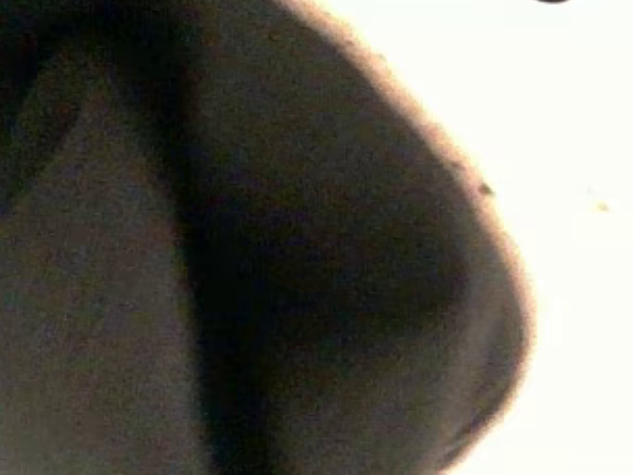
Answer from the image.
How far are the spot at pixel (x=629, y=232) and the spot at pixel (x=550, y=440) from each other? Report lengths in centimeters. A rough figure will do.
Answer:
14 centimeters.
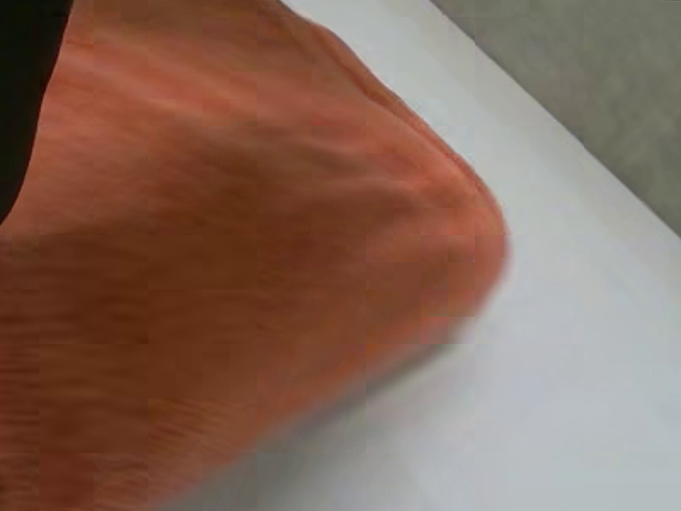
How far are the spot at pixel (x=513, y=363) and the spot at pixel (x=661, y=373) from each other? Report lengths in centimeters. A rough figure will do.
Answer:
13 centimeters.
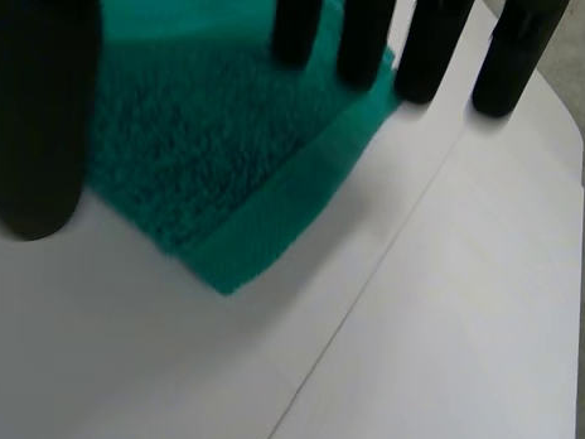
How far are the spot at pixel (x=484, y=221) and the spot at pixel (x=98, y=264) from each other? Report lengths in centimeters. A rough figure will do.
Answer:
21 centimeters.
